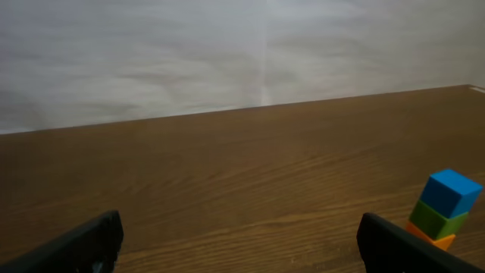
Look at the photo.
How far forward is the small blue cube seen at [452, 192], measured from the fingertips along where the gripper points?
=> That'd be 12.4 centimeters.
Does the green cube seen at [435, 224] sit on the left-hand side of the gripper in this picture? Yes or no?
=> No.
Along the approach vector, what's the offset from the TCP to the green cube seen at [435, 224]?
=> Still 11.9 centimeters.
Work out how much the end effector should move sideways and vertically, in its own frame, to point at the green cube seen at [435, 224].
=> The sideways and vertical offset from the gripper's axis to the green cube seen at [435, 224] is 19.0 centimeters to the right and 11.1 centimeters down.
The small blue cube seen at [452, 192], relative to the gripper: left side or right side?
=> For the small blue cube seen at [452, 192], it's right.
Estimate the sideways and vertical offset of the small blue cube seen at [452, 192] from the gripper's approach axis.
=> The sideways and vertical offset from the gripper's axis to the small blue cube seen at [452, 192] is 19.4 centimeters to the right and 7.4 centimeters down.
